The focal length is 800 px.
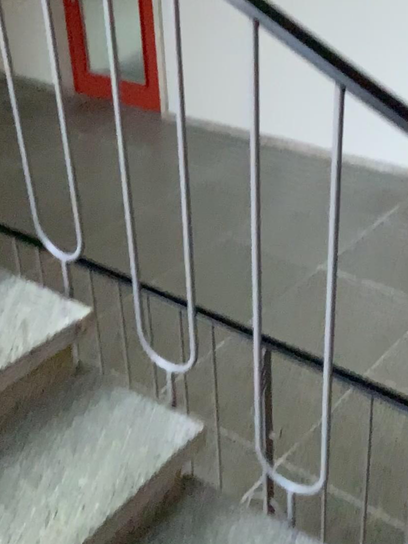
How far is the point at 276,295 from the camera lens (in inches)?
167

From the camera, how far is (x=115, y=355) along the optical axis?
11.2 ft

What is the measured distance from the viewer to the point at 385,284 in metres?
4.39

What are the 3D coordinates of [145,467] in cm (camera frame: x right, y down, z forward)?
(-11, 36, 149)

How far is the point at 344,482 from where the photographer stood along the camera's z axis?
3084 millimetres

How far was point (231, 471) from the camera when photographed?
2.94 meters

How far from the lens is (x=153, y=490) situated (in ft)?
4.96

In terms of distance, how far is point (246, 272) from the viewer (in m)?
1.34

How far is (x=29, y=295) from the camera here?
1.72 metres

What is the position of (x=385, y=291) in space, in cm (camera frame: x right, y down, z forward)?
(97, 10, 431)

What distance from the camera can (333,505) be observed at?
293 centimetres
